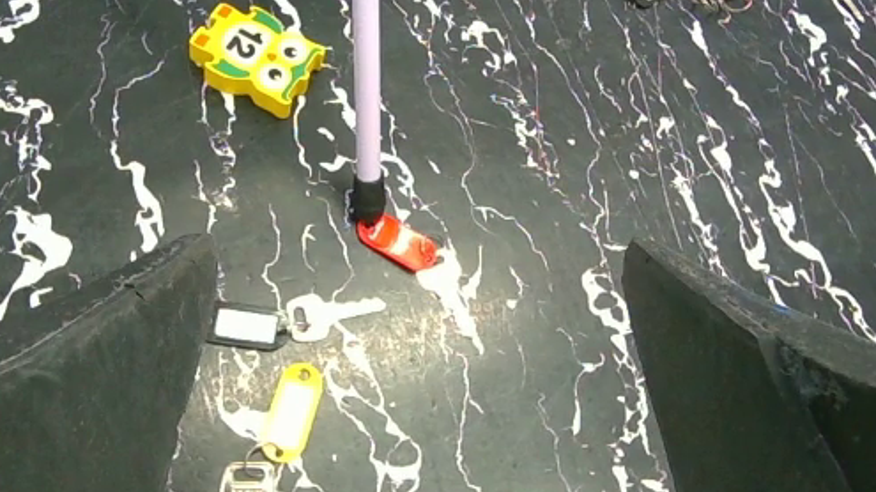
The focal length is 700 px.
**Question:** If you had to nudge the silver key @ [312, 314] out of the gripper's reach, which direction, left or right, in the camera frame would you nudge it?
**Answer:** Left.

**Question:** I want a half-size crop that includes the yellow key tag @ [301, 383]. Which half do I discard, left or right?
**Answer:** Right.

